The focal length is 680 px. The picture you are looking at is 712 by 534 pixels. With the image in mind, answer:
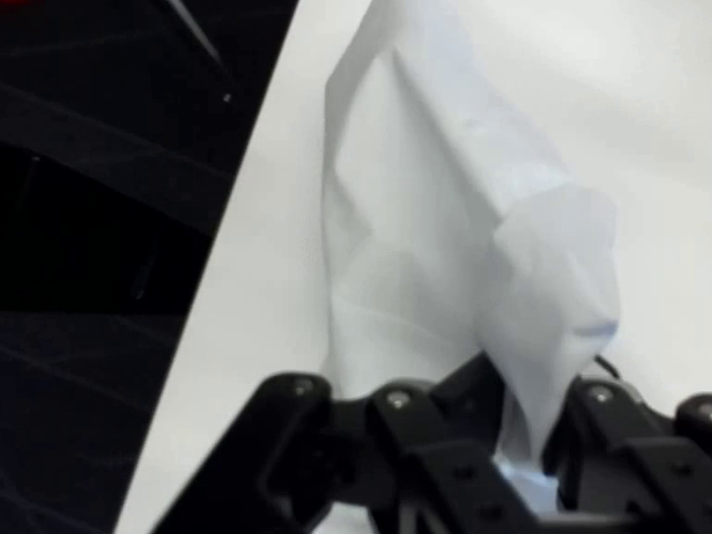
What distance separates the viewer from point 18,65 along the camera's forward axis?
1117 millimetres

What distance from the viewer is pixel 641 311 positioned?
0.745 ft

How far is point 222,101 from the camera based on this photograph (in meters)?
1.10

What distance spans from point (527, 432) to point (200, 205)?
1.00 meters

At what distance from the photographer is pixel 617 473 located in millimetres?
102

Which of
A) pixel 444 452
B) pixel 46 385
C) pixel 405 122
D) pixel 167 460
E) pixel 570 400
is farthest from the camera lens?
pixel 46 385

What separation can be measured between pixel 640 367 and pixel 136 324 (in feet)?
3.17

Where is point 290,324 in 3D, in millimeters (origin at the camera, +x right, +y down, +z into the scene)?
(-22, 20, 231)

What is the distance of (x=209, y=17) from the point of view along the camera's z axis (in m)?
1.11

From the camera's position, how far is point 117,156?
43.26 inches

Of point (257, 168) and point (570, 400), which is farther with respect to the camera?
point (257, 168)

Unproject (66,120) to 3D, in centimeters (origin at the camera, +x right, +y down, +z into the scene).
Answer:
(-45.6, -23.1, 110.6)

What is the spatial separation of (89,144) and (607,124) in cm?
101.6

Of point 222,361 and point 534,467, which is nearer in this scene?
point 534,467

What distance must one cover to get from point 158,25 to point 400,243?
106.5cm

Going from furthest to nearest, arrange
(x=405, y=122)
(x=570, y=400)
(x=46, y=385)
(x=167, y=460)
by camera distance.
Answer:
(x=46, y=385), (x=167, y=460), (x=405, y=122), (x=570, y=400)

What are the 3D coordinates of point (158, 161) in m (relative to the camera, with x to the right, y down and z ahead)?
(-0.312, -0.166, 1.097)

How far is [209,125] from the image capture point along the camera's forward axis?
1.10 meters

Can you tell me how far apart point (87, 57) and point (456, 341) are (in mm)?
1108

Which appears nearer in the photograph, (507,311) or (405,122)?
(507,311)

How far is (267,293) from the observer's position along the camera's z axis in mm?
232

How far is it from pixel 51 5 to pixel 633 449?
1.24 meters

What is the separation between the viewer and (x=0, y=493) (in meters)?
1.07
